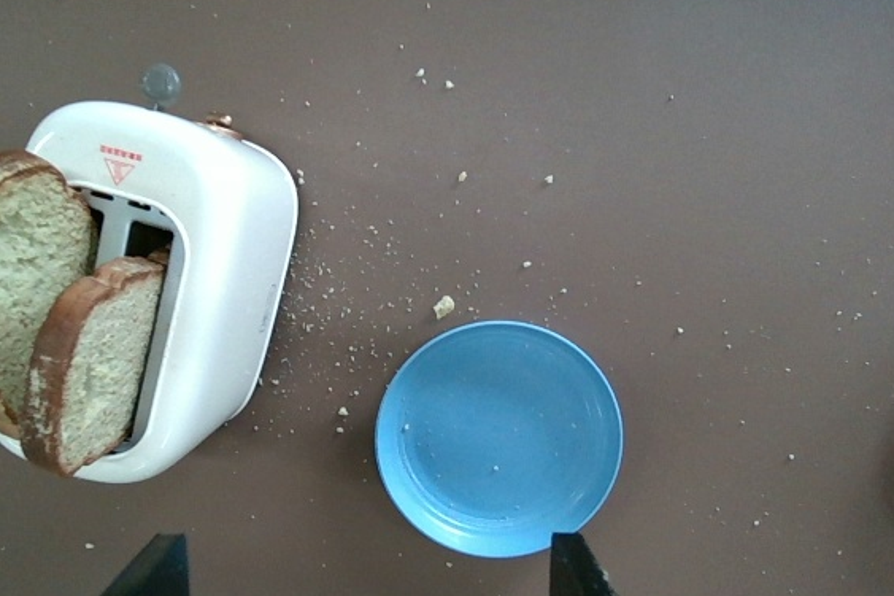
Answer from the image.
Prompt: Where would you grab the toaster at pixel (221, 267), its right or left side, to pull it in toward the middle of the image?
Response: right

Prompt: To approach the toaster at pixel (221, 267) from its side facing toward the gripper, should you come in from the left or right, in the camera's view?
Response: right

